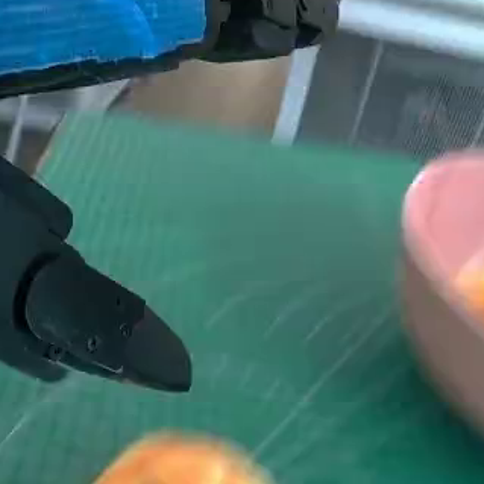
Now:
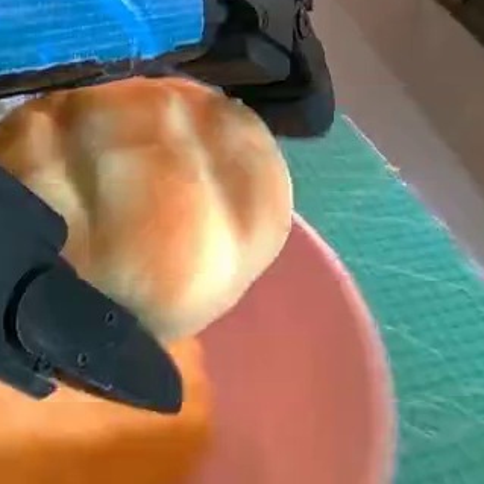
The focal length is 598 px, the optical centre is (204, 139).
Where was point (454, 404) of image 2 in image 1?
out of view
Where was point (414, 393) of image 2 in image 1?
out of view
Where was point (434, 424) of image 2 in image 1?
out of view
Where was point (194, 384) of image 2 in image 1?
out of view
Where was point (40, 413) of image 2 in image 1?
out of view
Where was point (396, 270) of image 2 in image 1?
out of view
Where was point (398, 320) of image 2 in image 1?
out of view
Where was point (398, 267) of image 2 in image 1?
out of view
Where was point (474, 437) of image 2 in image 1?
out of view
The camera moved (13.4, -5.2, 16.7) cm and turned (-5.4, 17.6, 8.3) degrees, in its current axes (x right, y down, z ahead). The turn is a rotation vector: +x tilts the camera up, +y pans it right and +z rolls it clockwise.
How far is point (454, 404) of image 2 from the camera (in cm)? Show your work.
In image 1: out of view, so can't triangulate
Depth ≈ 28.7 cm
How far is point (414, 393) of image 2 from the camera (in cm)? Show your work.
In image 1: out of view, so can't triangulate
Depth ≈ 28.8 cm
